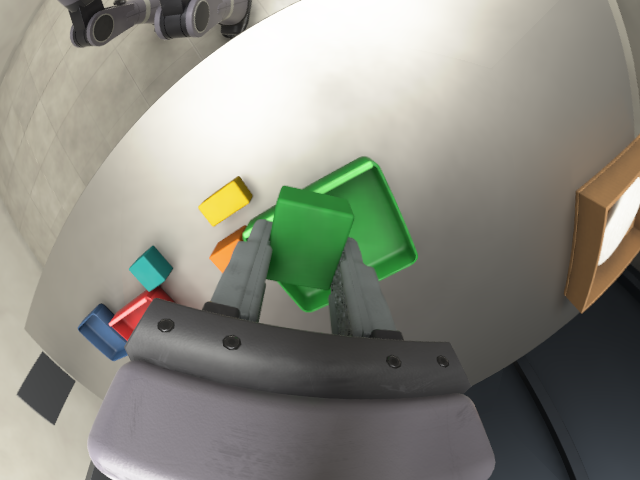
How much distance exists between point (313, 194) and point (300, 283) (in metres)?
0.051

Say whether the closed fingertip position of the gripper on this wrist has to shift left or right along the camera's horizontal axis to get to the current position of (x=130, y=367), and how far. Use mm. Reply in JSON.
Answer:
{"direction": "left", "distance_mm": 31}

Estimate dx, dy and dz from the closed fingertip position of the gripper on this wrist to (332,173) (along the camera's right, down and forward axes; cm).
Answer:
(2.2, -6.5, 7.0)

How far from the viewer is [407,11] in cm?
15.8

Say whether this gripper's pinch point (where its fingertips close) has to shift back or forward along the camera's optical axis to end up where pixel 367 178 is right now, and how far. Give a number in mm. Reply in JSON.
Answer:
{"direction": "forward", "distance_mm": 81}

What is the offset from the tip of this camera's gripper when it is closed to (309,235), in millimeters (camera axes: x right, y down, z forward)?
(5, -7, -24)

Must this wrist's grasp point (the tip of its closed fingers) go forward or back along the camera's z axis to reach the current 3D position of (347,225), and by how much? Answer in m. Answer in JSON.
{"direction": "back", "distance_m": 0.026}

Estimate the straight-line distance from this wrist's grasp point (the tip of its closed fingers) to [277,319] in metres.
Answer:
0.205

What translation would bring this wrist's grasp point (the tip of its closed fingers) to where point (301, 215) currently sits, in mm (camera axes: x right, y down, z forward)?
(1, -17, -29)

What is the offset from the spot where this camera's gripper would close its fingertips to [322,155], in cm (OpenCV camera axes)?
(1.3, -8.4, 7.4)

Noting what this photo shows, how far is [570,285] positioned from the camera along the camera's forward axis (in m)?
0.327

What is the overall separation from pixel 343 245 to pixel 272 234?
37 mm

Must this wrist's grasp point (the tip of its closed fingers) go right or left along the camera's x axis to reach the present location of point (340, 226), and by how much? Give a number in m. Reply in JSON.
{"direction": "right", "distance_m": 0.021}

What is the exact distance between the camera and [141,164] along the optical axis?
215 millimetres

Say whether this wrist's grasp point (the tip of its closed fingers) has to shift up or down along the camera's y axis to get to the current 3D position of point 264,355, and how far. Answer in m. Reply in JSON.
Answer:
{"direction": "down", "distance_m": 0.022}

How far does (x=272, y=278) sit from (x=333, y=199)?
0.185 feet

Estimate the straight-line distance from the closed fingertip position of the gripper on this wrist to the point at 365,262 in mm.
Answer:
143

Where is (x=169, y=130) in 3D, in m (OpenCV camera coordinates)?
(-0.148, -0.108, 0.203)

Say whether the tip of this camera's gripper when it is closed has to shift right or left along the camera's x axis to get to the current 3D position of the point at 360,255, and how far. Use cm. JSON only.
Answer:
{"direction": "right", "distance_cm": 3.2}

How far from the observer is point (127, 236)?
0.254 metres
